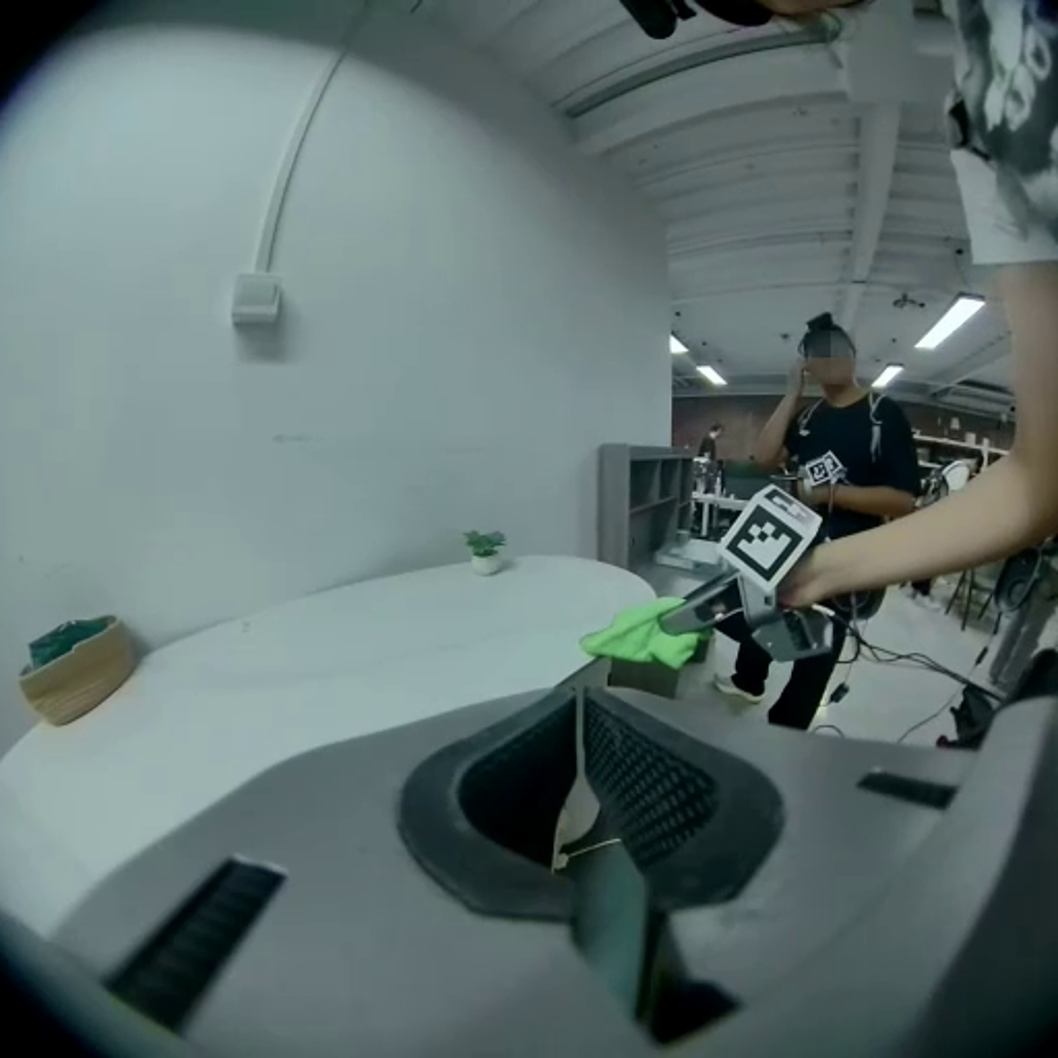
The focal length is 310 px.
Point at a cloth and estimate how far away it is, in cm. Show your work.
Pixel: (641, 631)
Edge pixels: (640, 664), (652, 599)
Span in pixels = √((652 - 640)² + (664 - 599)²) = 66 px
Actual span ≈ 8.3 cm
Distance = focal length · actual span / span in pixels = 310 · 8.3 / 66 = 39.0 cm
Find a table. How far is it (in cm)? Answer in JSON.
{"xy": [321, 641], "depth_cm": 38.9}
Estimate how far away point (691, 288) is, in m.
2.318
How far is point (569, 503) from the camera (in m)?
1.167
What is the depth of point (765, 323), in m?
2.809
